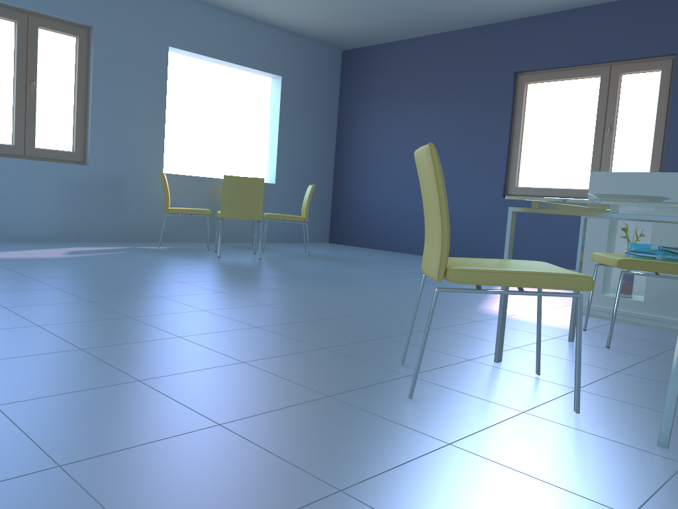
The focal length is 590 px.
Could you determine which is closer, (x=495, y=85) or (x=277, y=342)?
(x=277, y=342)

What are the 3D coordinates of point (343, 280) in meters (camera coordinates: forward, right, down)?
(4.05, 0.03, 0.18)

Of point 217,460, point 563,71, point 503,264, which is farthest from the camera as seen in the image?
point 563,71

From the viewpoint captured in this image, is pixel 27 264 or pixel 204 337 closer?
pixel 204 337

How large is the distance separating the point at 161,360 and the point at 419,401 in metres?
0.80

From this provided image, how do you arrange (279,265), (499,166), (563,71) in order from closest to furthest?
(279,265), (563,71), (499,166)

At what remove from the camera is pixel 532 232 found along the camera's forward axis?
582cm

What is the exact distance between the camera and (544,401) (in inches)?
66.2

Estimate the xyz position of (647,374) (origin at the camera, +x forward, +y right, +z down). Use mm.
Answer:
(2082, 1093, 424)

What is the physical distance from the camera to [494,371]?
1.97m

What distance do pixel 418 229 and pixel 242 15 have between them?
10.1ft

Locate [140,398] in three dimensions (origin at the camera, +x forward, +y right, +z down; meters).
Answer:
(1.48, -0.50, 0.36)

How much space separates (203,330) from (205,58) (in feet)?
15.7

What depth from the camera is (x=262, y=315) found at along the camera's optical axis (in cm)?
265

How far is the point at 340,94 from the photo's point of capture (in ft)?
25.1

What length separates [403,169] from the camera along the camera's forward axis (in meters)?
6.93

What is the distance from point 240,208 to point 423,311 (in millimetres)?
2449

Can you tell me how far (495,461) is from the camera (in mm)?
1249

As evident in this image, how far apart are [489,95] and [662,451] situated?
527cm

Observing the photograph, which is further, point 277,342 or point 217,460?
point 277,342

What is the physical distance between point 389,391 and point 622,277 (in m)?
1.31

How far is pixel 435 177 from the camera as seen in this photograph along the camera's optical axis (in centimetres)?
157

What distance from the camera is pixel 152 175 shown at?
19.5ft
